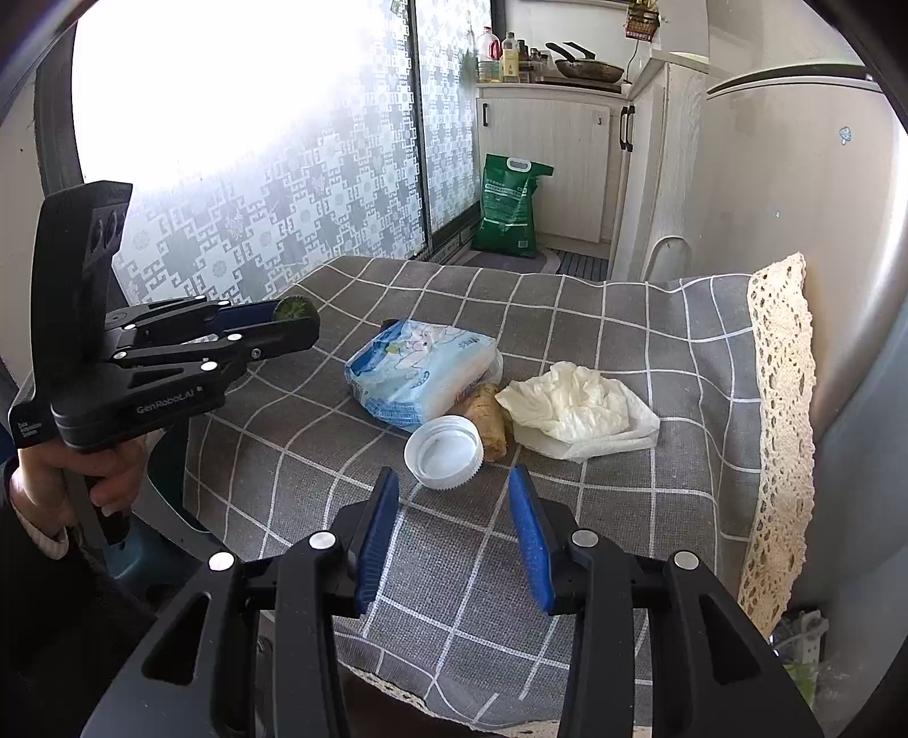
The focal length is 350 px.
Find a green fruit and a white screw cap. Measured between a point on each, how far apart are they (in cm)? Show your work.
Green fruit: at (295, 308), depth ≈ 17.5 cm
White screw cap: at (443, 452), depth ≈ 13.8 cm
Gap across the image ≈ 10.7 cm
Depth gap = 17.5 − 13.8 = 3.7 cm
Distance = √(gap across the image² + depth gap²) = √(10.7² + 3.7²) = 11.3 cm
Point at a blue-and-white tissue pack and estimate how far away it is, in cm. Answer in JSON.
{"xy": [415, 369], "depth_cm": 16.7}
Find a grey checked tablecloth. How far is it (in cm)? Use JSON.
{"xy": [623, 511], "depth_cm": 12.4}
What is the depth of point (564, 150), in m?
1.072
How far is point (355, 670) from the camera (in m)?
0.142
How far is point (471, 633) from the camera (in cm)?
9.9
